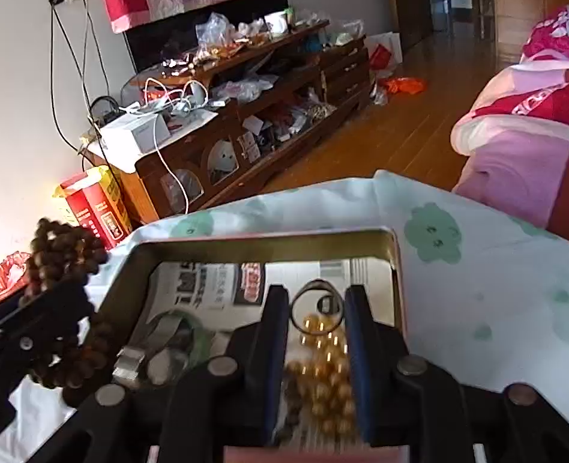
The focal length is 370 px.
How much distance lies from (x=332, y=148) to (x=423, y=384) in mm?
1637

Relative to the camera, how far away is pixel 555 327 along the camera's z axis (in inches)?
6.96

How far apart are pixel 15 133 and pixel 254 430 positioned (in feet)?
4.804

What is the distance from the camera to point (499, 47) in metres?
2.239

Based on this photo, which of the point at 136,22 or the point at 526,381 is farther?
the point at 136,22

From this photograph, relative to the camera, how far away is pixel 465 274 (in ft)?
0.763

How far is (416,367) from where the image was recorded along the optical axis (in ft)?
0.245

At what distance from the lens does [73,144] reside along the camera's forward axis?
1.248 metres

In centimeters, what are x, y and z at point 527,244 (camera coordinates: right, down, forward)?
(17.9, 1.3, 23.0)

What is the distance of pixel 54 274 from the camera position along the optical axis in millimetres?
139

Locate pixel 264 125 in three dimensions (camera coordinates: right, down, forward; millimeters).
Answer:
(-85, -441, 1489)

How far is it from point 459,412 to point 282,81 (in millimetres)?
1547

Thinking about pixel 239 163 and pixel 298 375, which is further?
pixel 239 163

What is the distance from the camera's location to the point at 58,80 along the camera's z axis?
111.3cm

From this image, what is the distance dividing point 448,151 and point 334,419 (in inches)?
60.05

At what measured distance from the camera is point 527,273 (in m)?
0.213

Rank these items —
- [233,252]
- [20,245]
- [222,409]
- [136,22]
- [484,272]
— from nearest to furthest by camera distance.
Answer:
[222,409], [484,272], [233,252], [136,22], [20,245]

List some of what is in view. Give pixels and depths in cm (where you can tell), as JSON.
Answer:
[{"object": "tin", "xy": [397, 268], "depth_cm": 20.6}, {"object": "ring", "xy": [316, 304]}, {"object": "silver bangle", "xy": [129, 366]}]
